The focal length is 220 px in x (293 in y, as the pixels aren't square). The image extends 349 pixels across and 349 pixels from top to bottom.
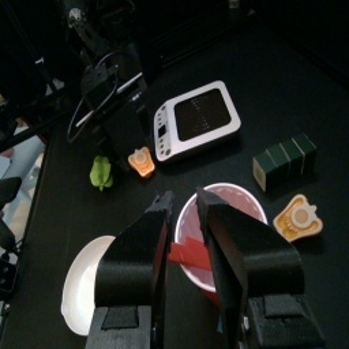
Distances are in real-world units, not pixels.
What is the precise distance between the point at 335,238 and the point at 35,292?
0.514 metres

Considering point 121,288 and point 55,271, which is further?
point 55,271

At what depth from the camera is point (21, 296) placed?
16.15 inches

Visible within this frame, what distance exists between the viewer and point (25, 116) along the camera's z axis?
786mm

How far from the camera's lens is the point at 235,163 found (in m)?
0.421

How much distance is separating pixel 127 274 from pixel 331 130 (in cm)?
45.6

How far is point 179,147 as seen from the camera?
0.442 metres

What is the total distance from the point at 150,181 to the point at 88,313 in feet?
0.701

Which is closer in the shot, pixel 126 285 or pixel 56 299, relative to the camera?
pixel 126 285

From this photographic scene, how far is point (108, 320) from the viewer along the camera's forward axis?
0.068 metres

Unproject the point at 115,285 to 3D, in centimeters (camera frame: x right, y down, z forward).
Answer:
(-2.0, 2.8, 7.0)

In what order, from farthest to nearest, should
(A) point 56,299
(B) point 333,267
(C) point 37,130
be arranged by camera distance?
(C) point 37,130 > (A) point 56,299 > (B) point 333,267

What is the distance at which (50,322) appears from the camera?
363 mm

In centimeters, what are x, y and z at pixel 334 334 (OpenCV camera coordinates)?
(18.3, 13.9, 24.5)

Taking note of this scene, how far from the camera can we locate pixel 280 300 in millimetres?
70

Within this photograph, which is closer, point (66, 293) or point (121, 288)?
point (121, 288)

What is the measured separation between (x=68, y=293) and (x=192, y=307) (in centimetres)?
21.2

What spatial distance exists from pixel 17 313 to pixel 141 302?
460 millimetres

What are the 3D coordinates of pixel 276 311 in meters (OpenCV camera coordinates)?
(0.032, 0.033, 0.068)

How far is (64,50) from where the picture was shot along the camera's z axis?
2.509 ft

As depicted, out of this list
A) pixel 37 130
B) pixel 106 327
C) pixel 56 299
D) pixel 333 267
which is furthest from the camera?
pixel 37 130

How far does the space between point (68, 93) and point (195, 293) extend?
2.390 ft

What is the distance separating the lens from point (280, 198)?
1.158 feet
